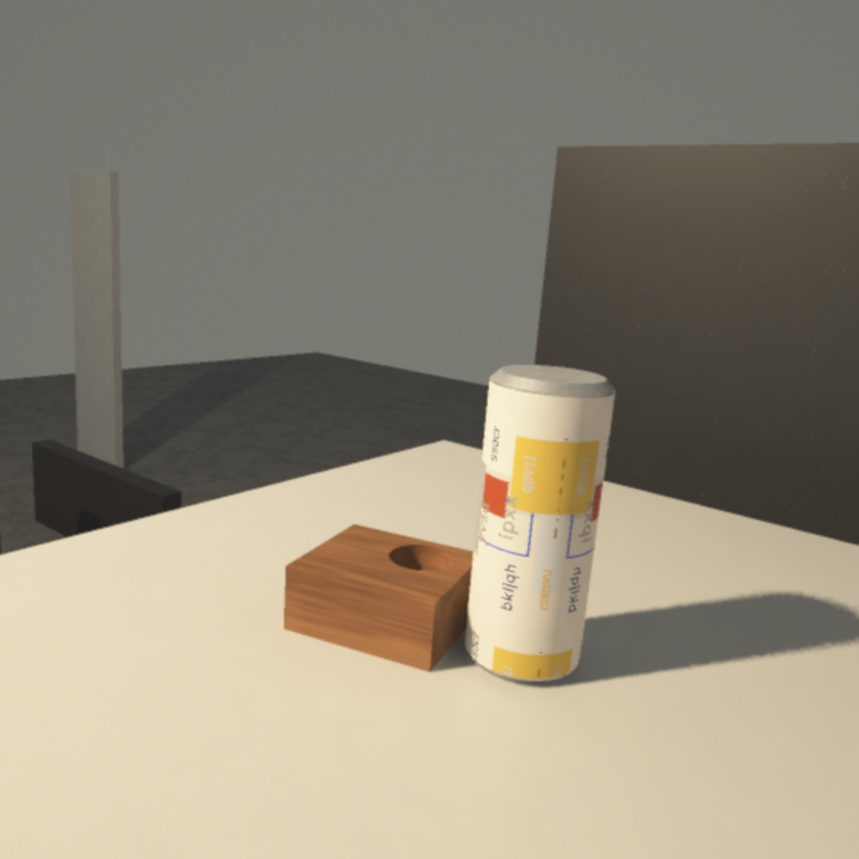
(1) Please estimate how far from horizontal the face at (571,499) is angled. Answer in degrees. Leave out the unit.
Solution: 90
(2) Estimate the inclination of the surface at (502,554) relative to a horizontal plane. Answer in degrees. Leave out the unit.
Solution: 90
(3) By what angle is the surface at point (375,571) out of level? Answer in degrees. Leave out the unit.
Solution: 0
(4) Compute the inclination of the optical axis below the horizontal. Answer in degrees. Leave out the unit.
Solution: 13
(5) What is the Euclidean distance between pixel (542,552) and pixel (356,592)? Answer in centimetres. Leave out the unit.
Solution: 9
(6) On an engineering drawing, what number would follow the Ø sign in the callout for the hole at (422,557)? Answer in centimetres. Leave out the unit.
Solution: 3
